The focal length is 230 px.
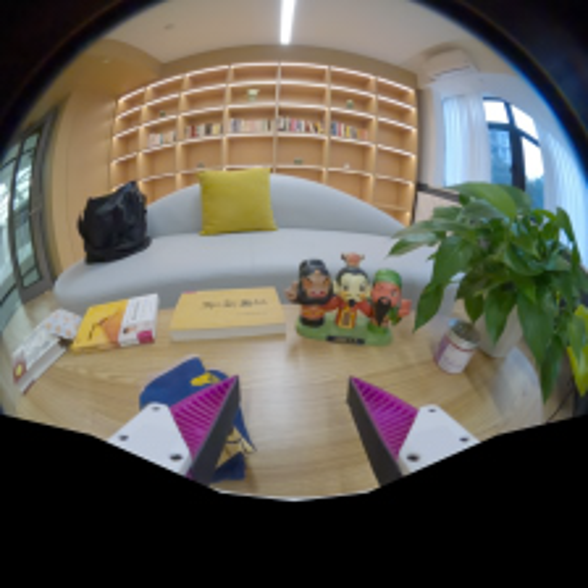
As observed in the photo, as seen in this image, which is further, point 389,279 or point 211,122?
point 211,122

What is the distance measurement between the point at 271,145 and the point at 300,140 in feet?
1.133

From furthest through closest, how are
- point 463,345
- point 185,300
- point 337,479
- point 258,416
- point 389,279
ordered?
point 185,300 → point 389,279 → point 463,345 → point 258,416 → point 337,479

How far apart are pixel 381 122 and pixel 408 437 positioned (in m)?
3.138

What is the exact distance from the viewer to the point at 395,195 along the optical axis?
9.054 feet

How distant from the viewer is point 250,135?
2.075 m

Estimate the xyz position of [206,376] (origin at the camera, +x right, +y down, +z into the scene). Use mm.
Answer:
(-97, 92, 228)

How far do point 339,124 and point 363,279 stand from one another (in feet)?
8.942

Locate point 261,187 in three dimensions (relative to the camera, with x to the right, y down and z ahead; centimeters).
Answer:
(-18.0, -57.5, 115.5)

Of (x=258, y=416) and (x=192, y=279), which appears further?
(x=192, y=279)

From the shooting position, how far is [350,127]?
219.2 centimetres

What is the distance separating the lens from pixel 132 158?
2067mm

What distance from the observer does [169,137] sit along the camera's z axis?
200.8 centimetres

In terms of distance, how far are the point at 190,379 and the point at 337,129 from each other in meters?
2.909

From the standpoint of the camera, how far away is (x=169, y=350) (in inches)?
13.16

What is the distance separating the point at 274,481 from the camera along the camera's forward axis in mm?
175

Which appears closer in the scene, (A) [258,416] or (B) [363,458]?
(B) [363,458]

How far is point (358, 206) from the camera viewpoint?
1328 mm

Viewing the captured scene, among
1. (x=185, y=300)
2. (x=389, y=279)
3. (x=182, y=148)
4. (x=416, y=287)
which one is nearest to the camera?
(x=389, y=279)

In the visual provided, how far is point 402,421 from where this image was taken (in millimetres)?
91

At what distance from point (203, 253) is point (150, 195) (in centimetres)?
230.1

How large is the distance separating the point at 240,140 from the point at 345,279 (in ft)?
8.614

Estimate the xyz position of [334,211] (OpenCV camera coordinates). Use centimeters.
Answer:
(24.3, -49.1, 130.8)
